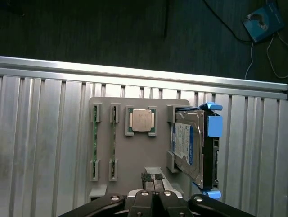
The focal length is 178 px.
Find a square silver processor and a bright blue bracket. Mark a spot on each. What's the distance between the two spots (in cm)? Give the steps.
Square silver processor: at (141, 121), depth ≈ 35.0 cm
Bright blue bracket: at (212, 124), depth ≈ 22.0 cm
Offset across the image ≈ 9.0 cm
Depth offset = 35.0 − 22.0 = 13.0 cm
Distance = √(offset across the image² + depth offset²) = √(9.0² + 13.0²) = 15.8 cm
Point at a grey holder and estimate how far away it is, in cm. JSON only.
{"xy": [135, 153], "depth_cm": 36.0}
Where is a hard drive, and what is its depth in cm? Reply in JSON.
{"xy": [187, 144], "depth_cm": 27.2}
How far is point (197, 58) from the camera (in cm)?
127.3
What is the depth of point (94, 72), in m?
0.364
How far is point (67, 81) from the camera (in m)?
0.356
